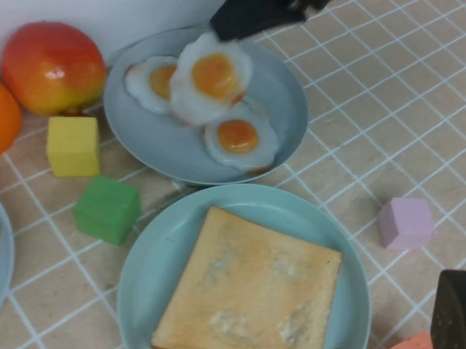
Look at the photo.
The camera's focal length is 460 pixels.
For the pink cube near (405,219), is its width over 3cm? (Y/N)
Y
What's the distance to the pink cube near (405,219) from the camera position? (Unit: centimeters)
Around 39.1cm
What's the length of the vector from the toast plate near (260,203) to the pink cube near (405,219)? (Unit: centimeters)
Around 12.5cm
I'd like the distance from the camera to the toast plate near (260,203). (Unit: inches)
Around 15.7in
